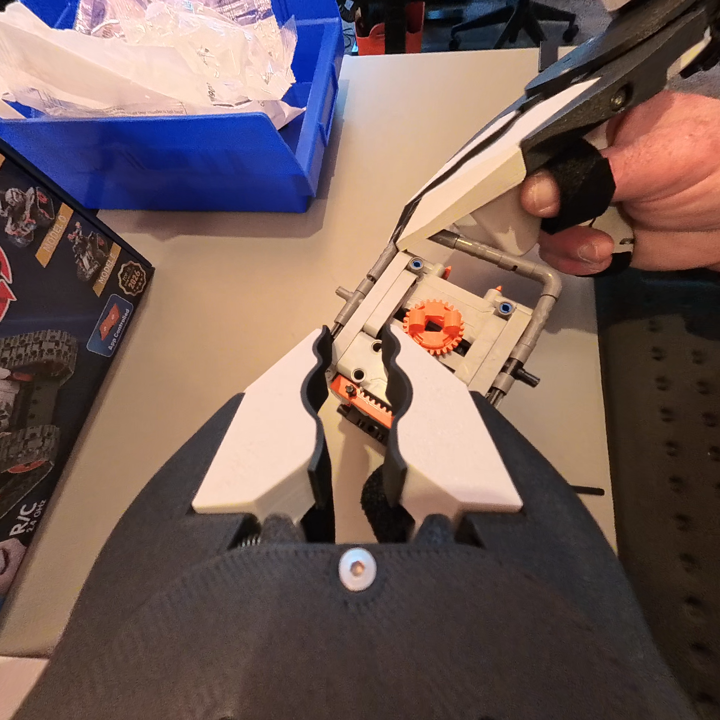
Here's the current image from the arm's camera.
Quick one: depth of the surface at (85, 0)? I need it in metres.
That's 0.298 m.

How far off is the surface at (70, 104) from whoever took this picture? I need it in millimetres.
Estimated at 220 mm.

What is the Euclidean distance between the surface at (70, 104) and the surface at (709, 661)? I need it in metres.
Looks like 0.533 m.

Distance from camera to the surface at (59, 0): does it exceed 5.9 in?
Yes.

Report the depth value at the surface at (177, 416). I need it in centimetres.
25.5 cm from the camera.

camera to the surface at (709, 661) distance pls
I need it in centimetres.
The camera is 16.2 cm from the surface at (709, 661).

